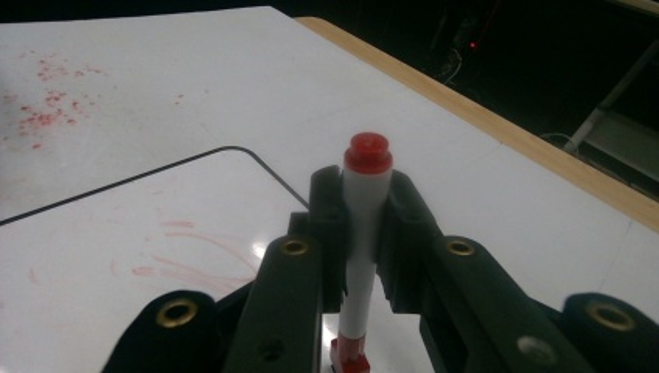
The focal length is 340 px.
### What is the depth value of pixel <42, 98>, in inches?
10.2

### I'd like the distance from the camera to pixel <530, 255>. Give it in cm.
22.8

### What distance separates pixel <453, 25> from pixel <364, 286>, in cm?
179.1

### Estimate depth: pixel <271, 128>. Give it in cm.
28.3

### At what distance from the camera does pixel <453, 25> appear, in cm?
159.8

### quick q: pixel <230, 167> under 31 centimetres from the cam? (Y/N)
Y

